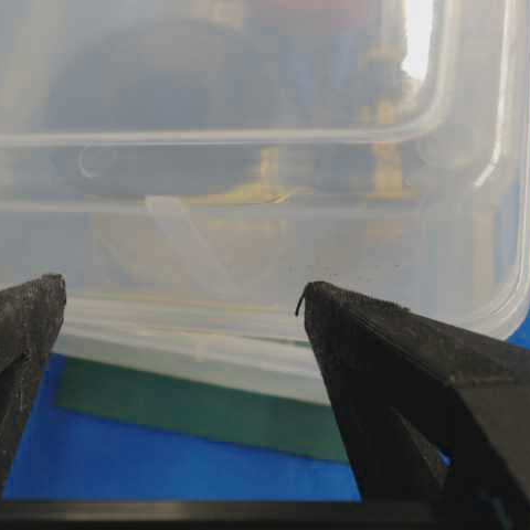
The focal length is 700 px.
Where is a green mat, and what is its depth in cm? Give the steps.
Pixel: (201, 403)
Endpoints: (198, 437), (208, 385)
Span in the image = sqrt((208 - 198)^2 + (437 - 385)^2) = 53 px
Actual span ≈ 2.2 cm
Depth = focal length * actual span / span in the image = 700 * 2.2 / 53 = 29.1 cm
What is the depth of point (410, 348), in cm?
10.7
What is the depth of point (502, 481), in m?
0.09
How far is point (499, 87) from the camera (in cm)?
25.3
